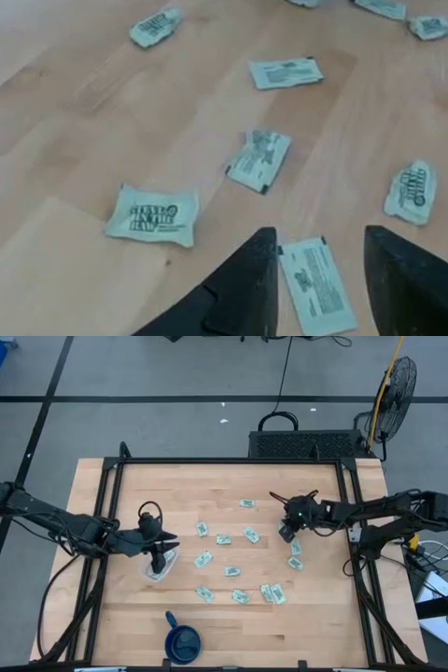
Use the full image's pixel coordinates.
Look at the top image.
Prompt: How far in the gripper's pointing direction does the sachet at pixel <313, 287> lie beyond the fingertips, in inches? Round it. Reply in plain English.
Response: The along-axis distance from the fingertips to the sachet at pixel <313, 287> works out to 5 inches.

